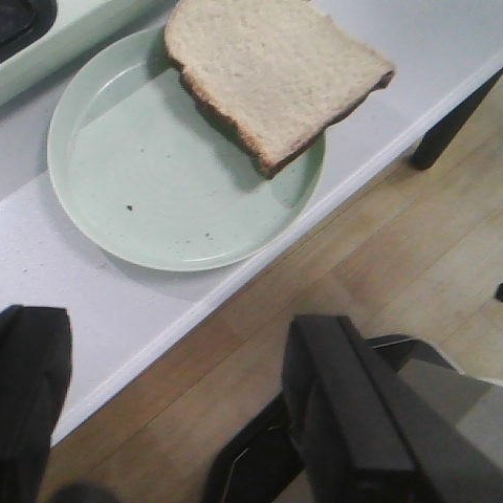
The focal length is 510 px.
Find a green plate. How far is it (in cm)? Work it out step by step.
Pixel: (154, 180)
Edges: (64, 93), (276, 236)
Span in the image = √((276 - 64)² + (236 - 93)²) = 256 px
Real span ≈ 17.6 cm
Depth = focal length × real span / span in the image = 510 × 17.6 / 256 = 35.1 cm
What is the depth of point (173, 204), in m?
0.344
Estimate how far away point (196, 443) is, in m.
1.012
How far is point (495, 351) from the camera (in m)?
1.067
